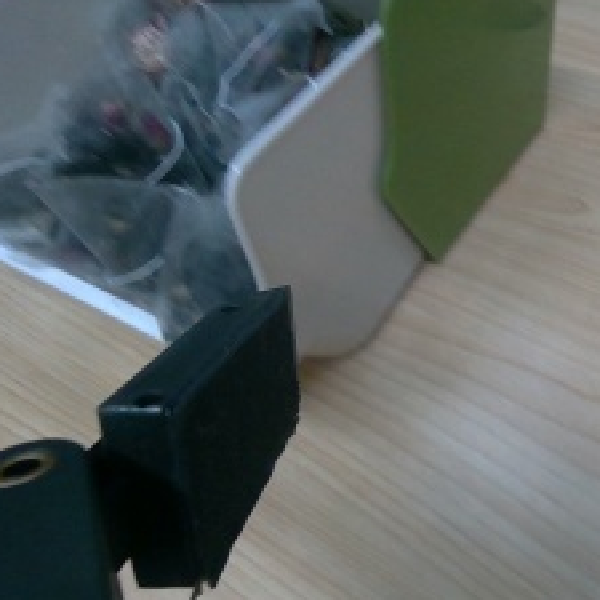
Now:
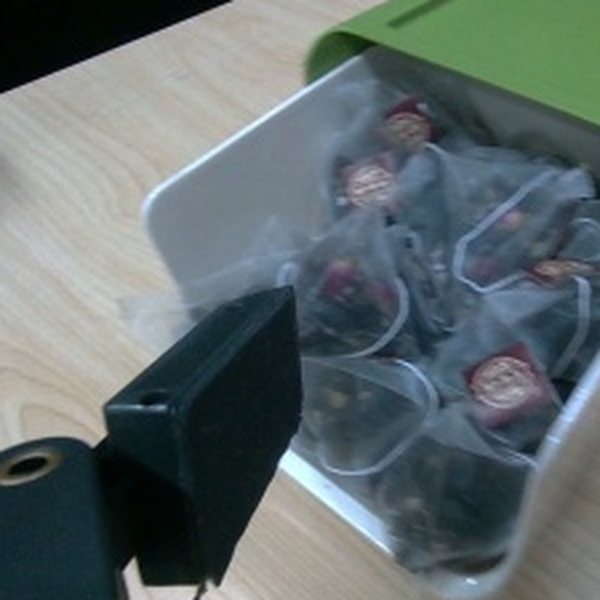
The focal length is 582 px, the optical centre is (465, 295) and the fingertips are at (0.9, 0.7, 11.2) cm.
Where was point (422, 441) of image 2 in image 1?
[185, 238]
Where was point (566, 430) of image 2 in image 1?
[258, 151]
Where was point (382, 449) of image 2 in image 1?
[150, 252]
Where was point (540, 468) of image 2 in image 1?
[230, 183]
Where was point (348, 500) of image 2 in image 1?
[132, 309]
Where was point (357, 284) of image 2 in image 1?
[128, 123]
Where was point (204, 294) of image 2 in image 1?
out of view
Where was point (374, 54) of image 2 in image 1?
out of view
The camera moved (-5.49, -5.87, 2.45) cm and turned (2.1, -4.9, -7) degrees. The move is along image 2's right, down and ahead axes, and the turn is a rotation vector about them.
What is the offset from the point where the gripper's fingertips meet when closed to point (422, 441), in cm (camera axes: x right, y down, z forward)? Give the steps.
Match in image 1: (185, 238)
Lens distortion: small
Without the rotation = (185, 238) rotated by (-2.1, 4.9, 7) degrees = (252, 232)
Shift in y = 232 - 441 = -209 px
Pixels from centre = 232 - 295 = -63 px
Depth = (focal length × move down - pixels from centre × move ahead) / shift = (582 × (-5.87) - (-63) × 2.45) / (-209) = (-3416.34 - (-154.35)) / (-209) = -3261.99 / (-209) = 15.6 cm
Right of the camera = (x - centre x) × depth / focal length = (422 - 465) × 15.6 / 582 = -1.2 cm
Down from the camera = (y - centre y) × depth / focal length = (441 - 295) × 15.6 / 582 = 3.9 cm
From the fingertips = (right, down, depth) - fingertips = (-1.2, 3.9, 15.6) - (0.9, 0.7, 11.2) = (-2.1, 3.2, 4.4) cm
Is that point where the fingertips would close? no
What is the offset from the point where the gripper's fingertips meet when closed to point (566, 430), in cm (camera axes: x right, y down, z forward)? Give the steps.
Match in image 1: (258, 151)
Lens distortion: small
Without the rotation = (258, 151) rotated by (-2.1, 4.9, 7) degrees = (331, 156)
Shift in y = 156 - 430 = -274 px
Pixels from centre = 156 - 295 = -139 px
Depth = (focal length × move down - pixels from centre × move ahead) / shift = (582 × (-5.87) - (-139) × 2.45) / (-274) = (-3416.34 - (-340.55)) / (-274) = -3075.79 / (-274) = 11.2 cm
Right of the camera = (x - centre x) × depth / focal length = (566 - 465) × 11.2 / 582 = 1.9 cm
Down from the camera = (y - centre y) × depth / focal length = (430 - 295) × 11.2 / 582 = 2.6 cm
From the fingertips = (right, down, depth) - fingertips = (1.9, 2.6, 11.2) - (0.9, 0.7, 11.2) = (1.0, 1.9, 0.0) cm
Is that point where the fingertips would close? no
